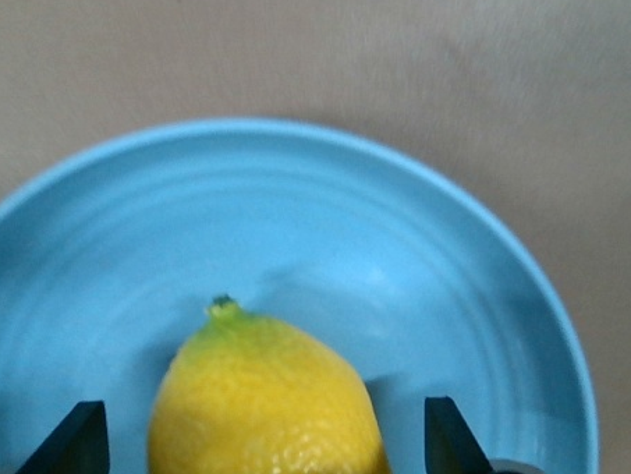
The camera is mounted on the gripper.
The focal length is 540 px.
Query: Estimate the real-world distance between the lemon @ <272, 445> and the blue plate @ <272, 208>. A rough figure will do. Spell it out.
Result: sixty-six millimetres
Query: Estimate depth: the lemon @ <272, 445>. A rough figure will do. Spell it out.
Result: one hundred twenty-four millimetres
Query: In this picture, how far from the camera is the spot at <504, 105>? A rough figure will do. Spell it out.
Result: one hundred sixty-five millimetres
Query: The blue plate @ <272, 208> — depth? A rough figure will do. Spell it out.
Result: one hundred sixty millimetres
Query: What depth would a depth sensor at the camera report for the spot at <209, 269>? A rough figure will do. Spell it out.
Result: one hundred sixty-four millimetres
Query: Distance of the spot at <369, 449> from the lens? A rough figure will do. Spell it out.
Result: one hundred thirty-five millimetres
